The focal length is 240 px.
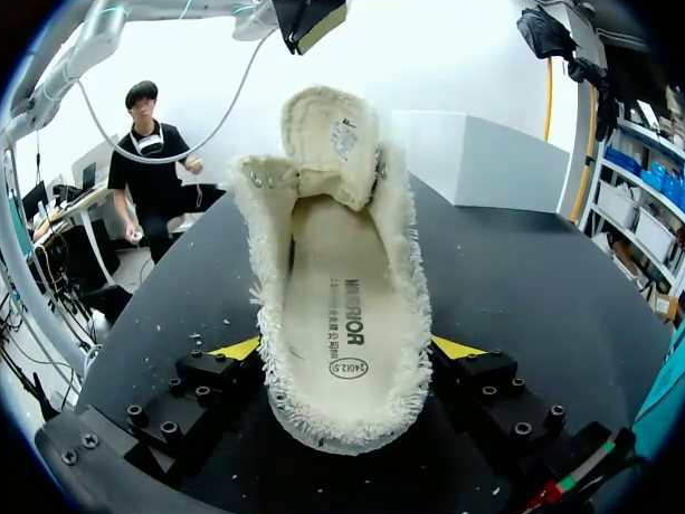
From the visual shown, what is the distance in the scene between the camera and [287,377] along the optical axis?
76 millimetres

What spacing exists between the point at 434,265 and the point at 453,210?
151 millimetres

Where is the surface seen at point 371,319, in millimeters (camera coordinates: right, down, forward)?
(15, 32, 117)

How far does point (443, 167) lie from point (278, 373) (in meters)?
0.38

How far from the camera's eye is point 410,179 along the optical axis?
43.3 centimetres

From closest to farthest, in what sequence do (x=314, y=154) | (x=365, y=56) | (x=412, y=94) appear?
(x=314, y=154) → (x=365, y=56) → (x=412, y=94)

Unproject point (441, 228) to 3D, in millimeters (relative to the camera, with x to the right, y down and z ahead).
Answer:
(117, -34, 261)

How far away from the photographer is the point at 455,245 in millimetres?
231

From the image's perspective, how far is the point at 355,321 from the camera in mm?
118

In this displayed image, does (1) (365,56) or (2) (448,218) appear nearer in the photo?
(2) (448,218)

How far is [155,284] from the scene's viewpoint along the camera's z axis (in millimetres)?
172

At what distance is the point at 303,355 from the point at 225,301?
0.299 feet

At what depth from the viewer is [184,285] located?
0.17 metres

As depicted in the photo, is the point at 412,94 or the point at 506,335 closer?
the point at 506,335

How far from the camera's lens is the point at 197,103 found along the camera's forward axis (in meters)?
1.07

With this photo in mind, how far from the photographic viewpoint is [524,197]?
0.32 m

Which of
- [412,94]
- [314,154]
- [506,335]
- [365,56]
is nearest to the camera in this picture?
[506,335]

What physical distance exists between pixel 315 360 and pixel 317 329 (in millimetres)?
18

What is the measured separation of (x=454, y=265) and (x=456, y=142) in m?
0.21

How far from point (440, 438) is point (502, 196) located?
14.81 inches

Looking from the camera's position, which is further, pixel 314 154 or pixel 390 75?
pixel 390 75

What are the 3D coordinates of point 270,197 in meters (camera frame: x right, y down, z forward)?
(-0.043, -0.036, 0.135)

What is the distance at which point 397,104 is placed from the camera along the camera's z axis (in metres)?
1.19
